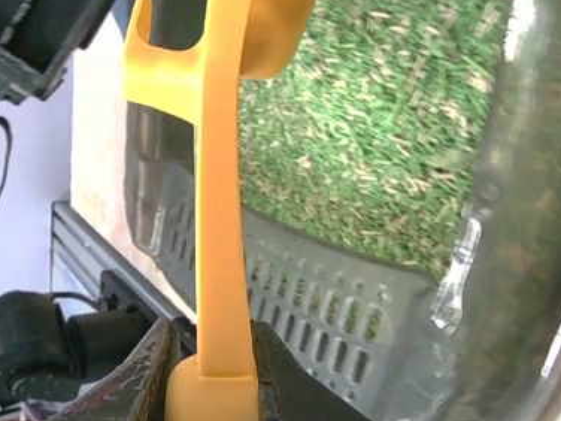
camera range to the spot at pixel 497,299: 15.5 cm
distance the spot at pixel 552,235 to the spot at pixel 35,185: 70.5 cm
closest to lens, the spot at pixel 24,244 or the spot at pixel 299,12: the spot at pixel 299,12
the spot at pixel 264,132 compared to the spot at pixel 519,370, nearer: the spot at pixel 519,370
distance between the spot at pixel 497,299 and the spot at pixel 519,370: 2.6 cm
deeper of the spot at pixel 552,235 and the spot at pixel 35,185: the spot at pixel 35,185
distance from the spot at pixel 264,132 to the spot at pixel 299,12: 16.2 cm
